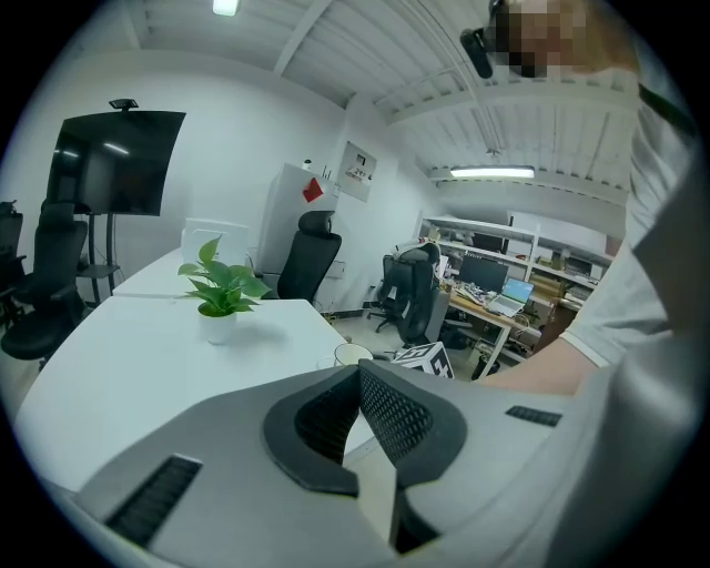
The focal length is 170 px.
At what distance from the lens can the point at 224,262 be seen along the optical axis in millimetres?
660

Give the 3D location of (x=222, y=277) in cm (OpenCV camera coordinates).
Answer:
(-27.4, -0.4, 28.3)

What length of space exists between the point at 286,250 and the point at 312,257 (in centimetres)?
35.2

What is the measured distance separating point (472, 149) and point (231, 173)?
3084mm

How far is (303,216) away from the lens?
1.075 meters

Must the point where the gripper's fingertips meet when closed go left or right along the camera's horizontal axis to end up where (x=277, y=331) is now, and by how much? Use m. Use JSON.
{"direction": "left", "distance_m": 0.243}

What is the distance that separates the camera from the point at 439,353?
22.1cm

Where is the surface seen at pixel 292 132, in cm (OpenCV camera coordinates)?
(-68.5, -153.7, 133.1)

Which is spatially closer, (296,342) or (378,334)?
(296,342)

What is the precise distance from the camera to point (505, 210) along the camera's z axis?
98.24 inches

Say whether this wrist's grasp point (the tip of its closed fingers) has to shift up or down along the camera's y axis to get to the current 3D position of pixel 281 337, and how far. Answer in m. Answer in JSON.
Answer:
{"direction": "down", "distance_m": 0.108}

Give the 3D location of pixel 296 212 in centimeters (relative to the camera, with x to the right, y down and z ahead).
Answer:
(-46.1, -50.9, 116.3)

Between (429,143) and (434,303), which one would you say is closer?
(434,303)

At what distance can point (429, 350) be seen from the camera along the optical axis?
0.702 ft

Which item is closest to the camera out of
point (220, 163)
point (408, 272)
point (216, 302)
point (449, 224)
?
point (216, 302)

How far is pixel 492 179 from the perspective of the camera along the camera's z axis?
2295 mm

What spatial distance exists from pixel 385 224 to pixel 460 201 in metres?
2.078

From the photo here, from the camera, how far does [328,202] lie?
51.12 inches

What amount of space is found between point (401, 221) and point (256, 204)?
206.9cm

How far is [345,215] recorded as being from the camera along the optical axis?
6.000ft

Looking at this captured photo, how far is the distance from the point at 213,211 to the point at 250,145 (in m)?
0.708

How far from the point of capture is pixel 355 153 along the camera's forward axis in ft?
5.346

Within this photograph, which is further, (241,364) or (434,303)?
(434,303)

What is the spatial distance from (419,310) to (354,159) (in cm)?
173.4

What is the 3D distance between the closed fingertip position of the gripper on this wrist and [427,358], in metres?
0.128

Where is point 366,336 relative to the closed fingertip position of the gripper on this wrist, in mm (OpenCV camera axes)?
(96, 643, 1875)

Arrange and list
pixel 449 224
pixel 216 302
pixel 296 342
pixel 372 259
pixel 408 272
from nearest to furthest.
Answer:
pixel 216 302
pixel 296 342
pixel 408 272
pixel 372 259
pixel 449 224
